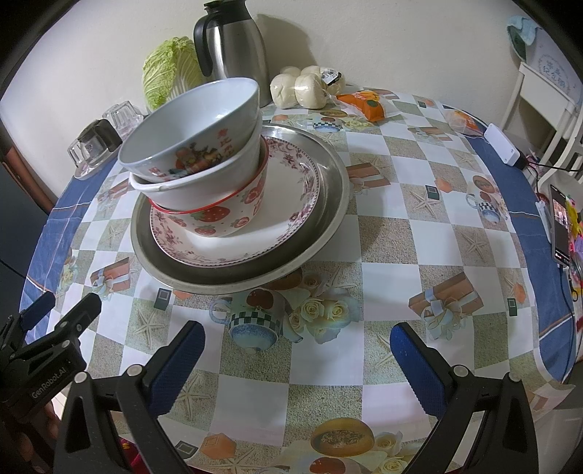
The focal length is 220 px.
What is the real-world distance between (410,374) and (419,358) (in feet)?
0.043

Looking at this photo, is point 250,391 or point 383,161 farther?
point 383,161

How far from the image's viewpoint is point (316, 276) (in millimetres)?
226

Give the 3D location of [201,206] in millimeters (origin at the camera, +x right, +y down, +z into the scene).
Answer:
(-67, -36, 147)

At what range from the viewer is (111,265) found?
9.70 inches

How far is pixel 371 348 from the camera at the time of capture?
189 millimetres

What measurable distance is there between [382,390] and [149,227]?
27.8 cm

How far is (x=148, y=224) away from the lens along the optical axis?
0.196 metres

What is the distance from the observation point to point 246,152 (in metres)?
0.132

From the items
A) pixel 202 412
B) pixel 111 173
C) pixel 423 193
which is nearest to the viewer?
pixel 202 412

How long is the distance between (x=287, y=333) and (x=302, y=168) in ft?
0.560

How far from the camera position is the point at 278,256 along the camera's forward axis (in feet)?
0.574

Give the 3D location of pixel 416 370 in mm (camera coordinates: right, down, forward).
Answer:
(52, 48, 77)

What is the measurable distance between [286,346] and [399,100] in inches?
22.63

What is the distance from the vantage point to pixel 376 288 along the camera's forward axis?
0.706 ft

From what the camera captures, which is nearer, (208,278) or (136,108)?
(208,278)

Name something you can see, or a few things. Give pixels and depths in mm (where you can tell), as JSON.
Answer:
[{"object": "white box", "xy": [503, 144]}, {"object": "large metal plate", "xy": [328, 204], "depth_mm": 201}, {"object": "pale blue bowl", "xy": [197, 124], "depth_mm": 165}, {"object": "strawberry bowl", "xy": [226, 219], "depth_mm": 169}, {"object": "floral plate", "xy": [292, 204], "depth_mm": 222}, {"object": "phone", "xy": [559, 226]}]

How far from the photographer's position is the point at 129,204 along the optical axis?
11.77 inches
